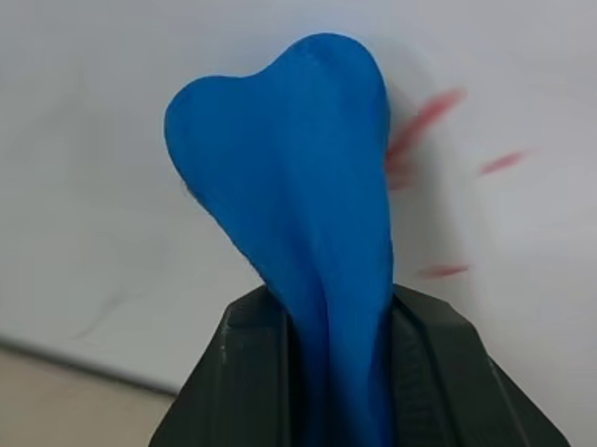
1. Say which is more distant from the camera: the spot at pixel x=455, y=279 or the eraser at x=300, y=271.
My answer is the spot at pixel x=455, y=279.
